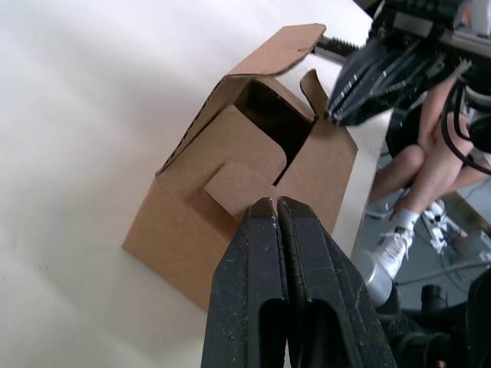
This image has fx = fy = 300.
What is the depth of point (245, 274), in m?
0.06
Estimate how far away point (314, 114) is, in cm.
15.0
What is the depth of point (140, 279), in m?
0.14
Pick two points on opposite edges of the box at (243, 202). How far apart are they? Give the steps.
True size ≈ 12.1 cm
Endpoints: (183, 292), (321, 87)
Size in pixels = √((321 − 183)² + (292 − 87)²) = 247 px
